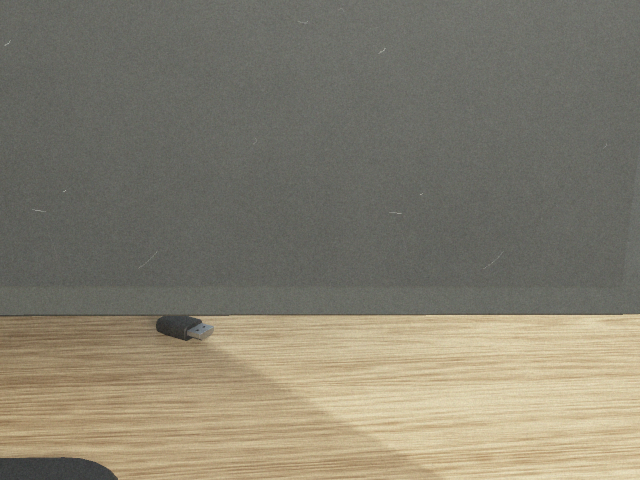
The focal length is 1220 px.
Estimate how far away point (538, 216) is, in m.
0.43
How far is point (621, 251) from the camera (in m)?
0.44
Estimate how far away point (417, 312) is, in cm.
43.9
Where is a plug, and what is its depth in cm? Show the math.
Pixel: (183, 327)
Edge pixels: (156, 328), (213, 328)
Span in pixels = 213 - 156 = 57 px
Actual span ≈ 3.3 cm
Distance = focal length × actual span / span in pixels = 1220 × 3.3 / 57 = 70.6 cm
